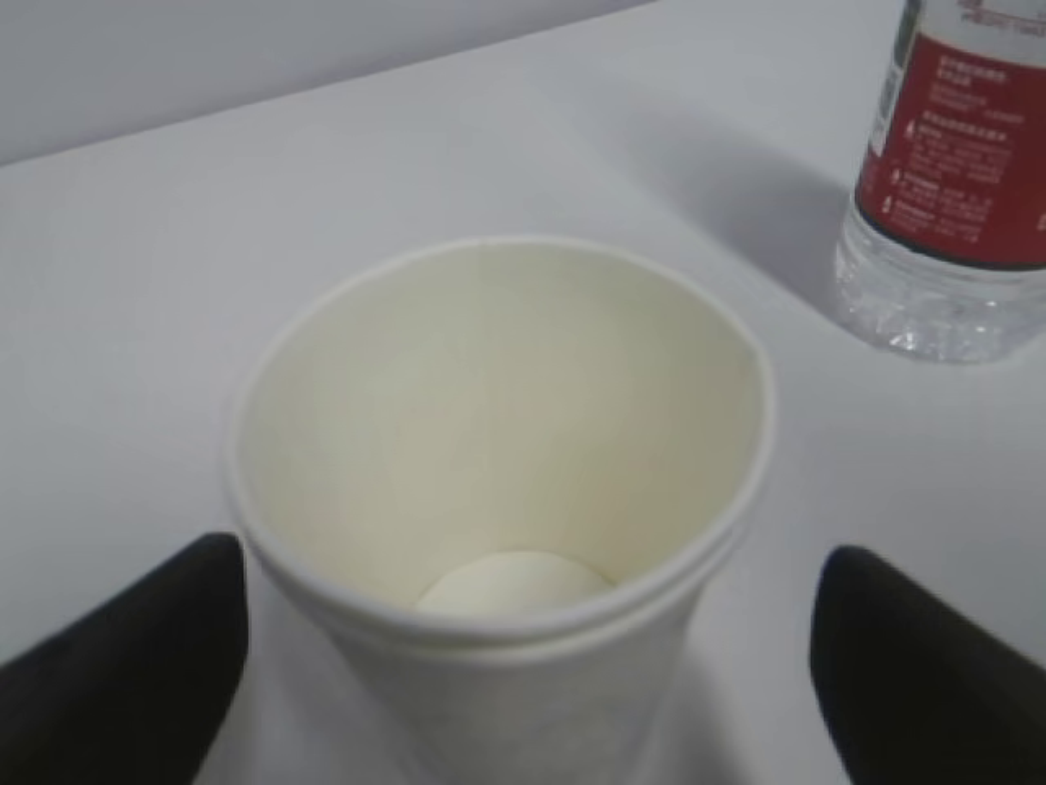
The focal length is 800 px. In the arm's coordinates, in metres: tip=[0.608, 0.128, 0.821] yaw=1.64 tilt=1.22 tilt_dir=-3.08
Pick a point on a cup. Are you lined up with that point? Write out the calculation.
Cup: at (567, 502)
Where the gripper would land, going straight down: (533, 728)
Offset right in the image ≈ 0.007 m
Offset up in the image ≈ 0.036 m
Image right, in the arm's axes = (cos(yaw), sin(yaw)) = (cos(1.64), sin(1.64)) = (-0.069, 0.998)
Image up, in the arm's axes = (-sin(yaw), cos(yaw)) = (-0.998, -0.069)
Move = offset right * image right + offset up * image up = 0.007 * (-0.069, 0.998) + 0.036 * (-0.998, -0.069) = (-0.036, 0.005) m
Goal = tip + move = (0.608, 0.128) + (-0.036, 0.005) = (0.572, 0.133) m
Length of the move = sqrt((-0.036)^2 + 0.005^2) = 0.036 m
Lined up (within 0.02 m)? 0.036 >= 0.02, so no
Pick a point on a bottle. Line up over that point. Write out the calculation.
Bottle: at (942, 246)
Where the gripper would land, going straight down: (533, 728)
Offset right in the image ≈ 0.105 m
Offset up in the image ≈ 0.107 m
Image right, in the arm's axes = (cos(yaw), sin(yaw)) = (cos(1.64), sin(1.64)) = (-0.069, 0.998)
Image up, in the arm's axes = (-sin(yaw), cos(yaw)) = (-0.998, -0.069)
Move = offset right * image right + offset up * image up = 0.105 * (-0.069, 0.998) + 0.107 * (-0.998, -0.069) = (-0.114, 0.097) m
Goal = tip + move = (0.608, 0.128) + (-0.114, 0.097) = (0.494, 0.225) m
Length of the move = sqrt((-0.114)^2 + 0.097^2) = 0.150 m
Already lined up (within 0.02 m)? 0.150 >= 0.02, so no
